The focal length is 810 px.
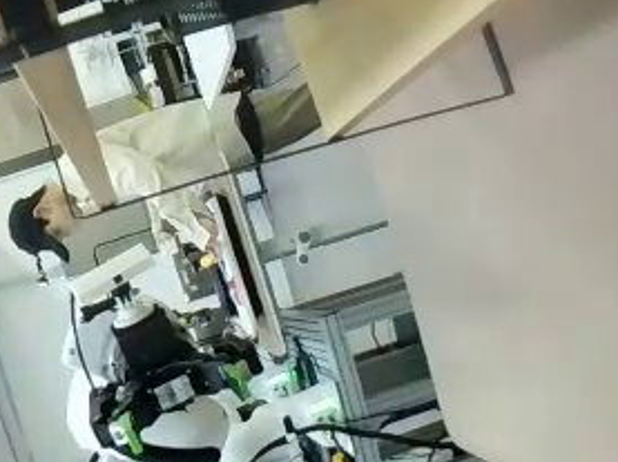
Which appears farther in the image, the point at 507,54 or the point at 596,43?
the point at 507,54

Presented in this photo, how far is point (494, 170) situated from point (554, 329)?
148 mm

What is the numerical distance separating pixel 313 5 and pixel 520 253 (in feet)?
1.01

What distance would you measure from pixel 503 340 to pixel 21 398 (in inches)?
214.44

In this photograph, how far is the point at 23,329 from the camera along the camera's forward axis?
5.65m

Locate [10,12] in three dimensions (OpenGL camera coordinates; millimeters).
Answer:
(-69, 54, -177)

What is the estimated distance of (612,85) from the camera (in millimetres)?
505

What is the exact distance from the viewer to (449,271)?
2.942 feet

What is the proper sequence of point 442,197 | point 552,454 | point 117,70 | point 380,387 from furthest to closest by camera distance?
point 117,70, point 380,387, point 442,197, point 552,454

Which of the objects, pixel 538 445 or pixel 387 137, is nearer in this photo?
pixel 538 445

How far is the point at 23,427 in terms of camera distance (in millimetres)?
5566

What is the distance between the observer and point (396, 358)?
2730 mm

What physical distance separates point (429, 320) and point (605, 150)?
503mm

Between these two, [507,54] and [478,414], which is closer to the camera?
[507,54]

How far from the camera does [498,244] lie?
75.0 cm

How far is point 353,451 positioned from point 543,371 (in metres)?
1.66

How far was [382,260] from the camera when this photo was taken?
10.853 ft

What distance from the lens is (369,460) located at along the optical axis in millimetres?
2332

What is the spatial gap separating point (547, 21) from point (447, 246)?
36.5 cm

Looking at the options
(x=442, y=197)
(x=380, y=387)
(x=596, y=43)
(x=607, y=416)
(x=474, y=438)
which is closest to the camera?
(x=596, y=43)

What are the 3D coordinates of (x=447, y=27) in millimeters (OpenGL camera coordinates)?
(65, 92, -355)

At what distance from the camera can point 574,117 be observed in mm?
563

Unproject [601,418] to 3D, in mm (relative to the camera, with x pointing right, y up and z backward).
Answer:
(251, -148, -634)
